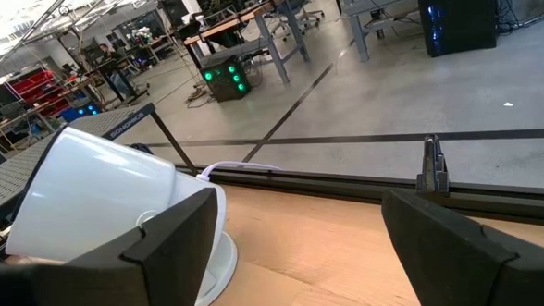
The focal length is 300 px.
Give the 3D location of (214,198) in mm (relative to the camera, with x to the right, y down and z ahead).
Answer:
(-19, 15, 101)

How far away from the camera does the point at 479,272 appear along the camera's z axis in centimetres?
6.4

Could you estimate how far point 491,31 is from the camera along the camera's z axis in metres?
2.104

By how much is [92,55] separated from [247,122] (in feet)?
9.372

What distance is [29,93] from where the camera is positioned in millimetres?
4001

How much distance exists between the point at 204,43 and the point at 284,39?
105.6 centimetres

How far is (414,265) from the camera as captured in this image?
0.087 metres

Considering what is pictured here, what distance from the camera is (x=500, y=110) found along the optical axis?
1.575m

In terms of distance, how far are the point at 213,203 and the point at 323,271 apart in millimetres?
197

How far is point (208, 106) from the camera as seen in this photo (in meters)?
3.621

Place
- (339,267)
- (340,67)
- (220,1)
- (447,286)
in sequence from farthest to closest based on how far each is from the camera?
(220,1), (340,67), (339,267), (447,286)

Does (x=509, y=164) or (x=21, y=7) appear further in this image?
(x=21, y=7)

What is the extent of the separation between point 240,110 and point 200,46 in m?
1.128

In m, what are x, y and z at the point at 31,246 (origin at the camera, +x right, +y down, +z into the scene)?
(-0.169, 0.066, 0.212)

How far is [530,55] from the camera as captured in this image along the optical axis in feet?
6.131

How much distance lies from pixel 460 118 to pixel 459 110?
3.60 inches

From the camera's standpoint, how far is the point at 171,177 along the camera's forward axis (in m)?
0.265

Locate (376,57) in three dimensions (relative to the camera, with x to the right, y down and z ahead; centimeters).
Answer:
(99.1, -90.8, 283.0)

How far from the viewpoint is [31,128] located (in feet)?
12.833

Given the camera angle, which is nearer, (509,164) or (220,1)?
(509,164)

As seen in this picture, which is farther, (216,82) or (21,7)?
(21,7)

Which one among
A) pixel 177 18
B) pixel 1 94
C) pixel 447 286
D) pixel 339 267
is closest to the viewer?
pixel 447 286

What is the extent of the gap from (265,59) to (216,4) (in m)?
0.898
